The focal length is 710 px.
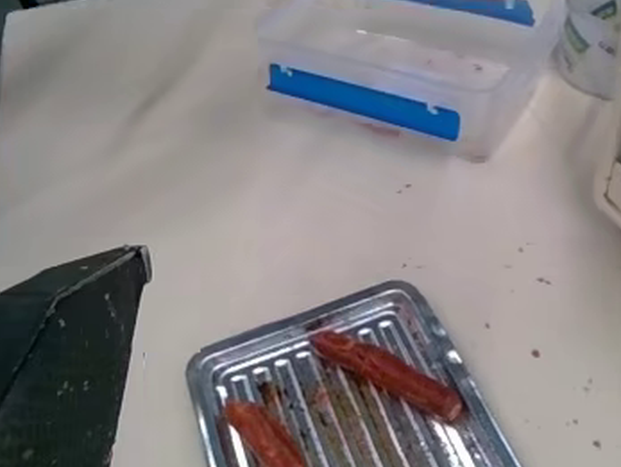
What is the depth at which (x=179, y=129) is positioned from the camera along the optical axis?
1.839 ft

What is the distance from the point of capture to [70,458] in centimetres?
7.7

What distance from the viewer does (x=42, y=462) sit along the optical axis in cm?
7.1

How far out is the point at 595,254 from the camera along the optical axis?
0.41m

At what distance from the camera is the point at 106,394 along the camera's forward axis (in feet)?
0.29

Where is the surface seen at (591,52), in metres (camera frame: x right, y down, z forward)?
(0.207, -0.134, 0.507)

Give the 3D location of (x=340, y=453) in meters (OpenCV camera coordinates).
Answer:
(0.015, 0.107, 0.350)

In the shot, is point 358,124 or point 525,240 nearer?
point 525,240

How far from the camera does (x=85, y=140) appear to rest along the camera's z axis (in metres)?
0.57

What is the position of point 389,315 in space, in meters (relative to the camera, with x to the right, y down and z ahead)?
(0.044, 0.046, 0.399)

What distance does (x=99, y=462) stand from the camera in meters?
0.09

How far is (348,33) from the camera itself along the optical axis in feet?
2.01

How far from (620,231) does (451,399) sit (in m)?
0.16

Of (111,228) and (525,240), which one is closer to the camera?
(525,240)

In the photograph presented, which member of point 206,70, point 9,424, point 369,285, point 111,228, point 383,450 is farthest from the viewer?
point 206,70

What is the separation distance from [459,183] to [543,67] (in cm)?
11.0

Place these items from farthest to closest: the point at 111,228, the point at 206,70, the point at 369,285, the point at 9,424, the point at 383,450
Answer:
1. the point at 206,70
2. the point at 111,228
3. the point at 369,285
4. the point at 383,450
5. the point at 9,424

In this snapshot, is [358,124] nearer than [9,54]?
Yes

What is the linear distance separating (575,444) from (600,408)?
24 mm

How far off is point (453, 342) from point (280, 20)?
0.987 feet

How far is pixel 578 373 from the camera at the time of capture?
0.36m

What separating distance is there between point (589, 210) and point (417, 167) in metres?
0.12

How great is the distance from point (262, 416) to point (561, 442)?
5.76 inches
